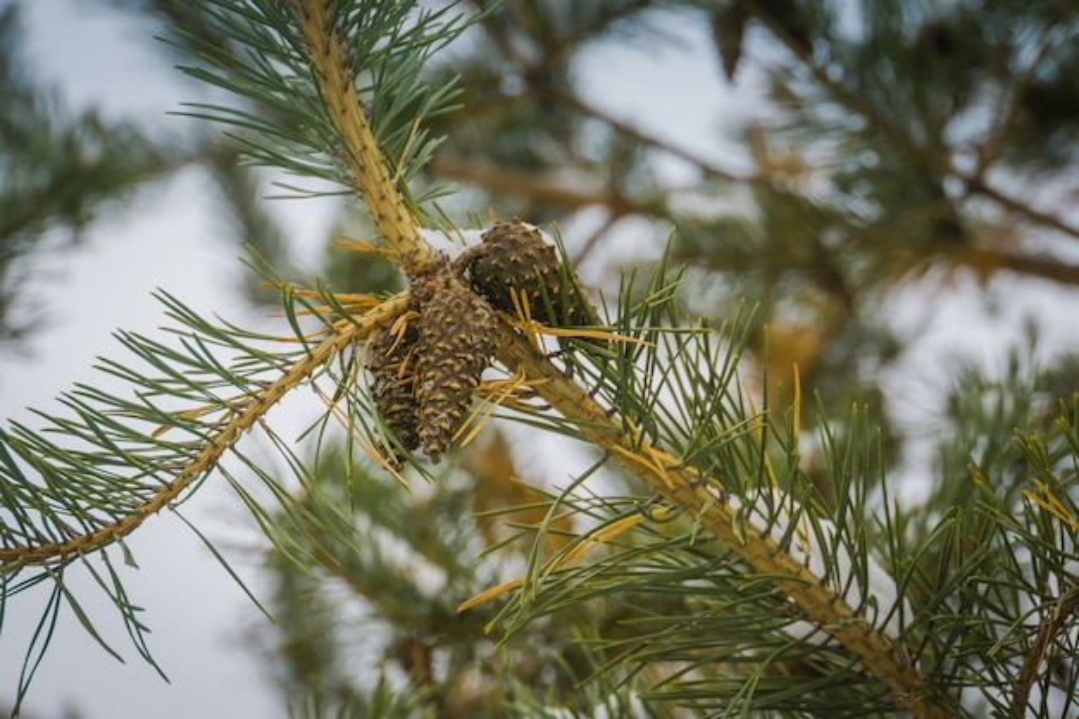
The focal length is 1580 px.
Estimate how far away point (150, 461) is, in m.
0.36
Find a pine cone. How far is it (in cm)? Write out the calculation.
Position in the image: (449, 350)
Edges: (436, 461), (443, 256)
Size in pixels = sqrt((443 - 436)^2 + (461 - 256)^2) = 205 px
Physical size: about 4.7 cm
Distance from the camera = focal length * physical size / size in pixels = 1580 * 4.7 / 205 = 36.2 cm
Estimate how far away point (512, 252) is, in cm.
37.5
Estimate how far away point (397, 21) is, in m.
0.40
